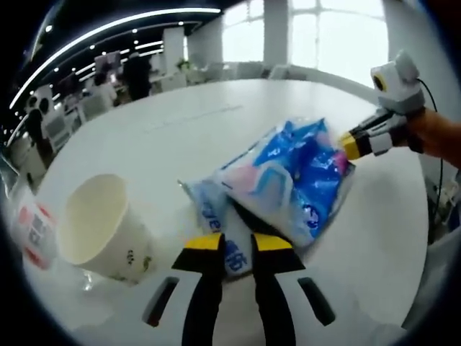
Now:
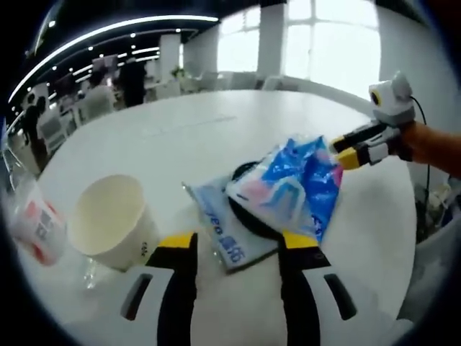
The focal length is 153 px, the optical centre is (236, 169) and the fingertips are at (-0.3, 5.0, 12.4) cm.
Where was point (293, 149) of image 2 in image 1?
[291, 132]
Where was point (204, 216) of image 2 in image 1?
[201, 215]
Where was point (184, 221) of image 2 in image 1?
[180, 222]
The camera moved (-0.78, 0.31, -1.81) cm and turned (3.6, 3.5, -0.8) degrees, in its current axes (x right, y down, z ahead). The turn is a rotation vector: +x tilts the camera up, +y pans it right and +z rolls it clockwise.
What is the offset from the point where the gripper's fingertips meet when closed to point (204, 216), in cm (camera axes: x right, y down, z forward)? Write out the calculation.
Same point in image 1: (201, 215)
Lens distortion: small
Corrected for the turn = (201, 215) rotated by (-3.6, -3.5, 0.8) degrees = (189, 226)
Disparity in x = 189 - 204 = -15 px
Pixels from centre = 189 - 236 = -47 px
Depth = (focal length * move right - pixels from centre * move ahead) / disparity = (153 * (-0.78) - (-47) * (-1.81)) / (-15) = (-119.34 - 85.07) / (-15) = -204.41 / (-15) = 13.6 cm
Right of the camera: about -3.0 cm
Down from the camera: about 4.4 cm
From the fingertips = (right, down, depth) - fingertips = (-3.0, 4.4, 13.6) - (-0.3, 5.0, 12.4) = (-2.7, -0.6, 1.2) cm
Between the fingers? maybe
